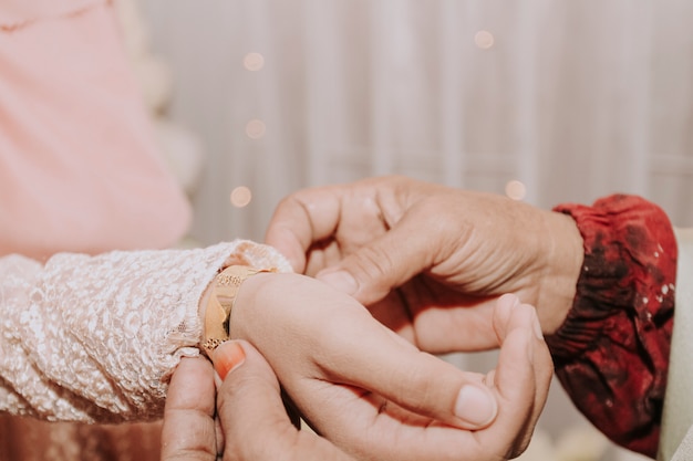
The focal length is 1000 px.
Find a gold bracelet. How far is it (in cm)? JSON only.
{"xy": [224, 304], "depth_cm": 46.7}
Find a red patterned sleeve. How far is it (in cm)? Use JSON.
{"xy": [620, 318], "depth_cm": 56.0}
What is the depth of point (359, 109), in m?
0.820
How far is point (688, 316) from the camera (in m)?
0.523
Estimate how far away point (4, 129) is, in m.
0.577
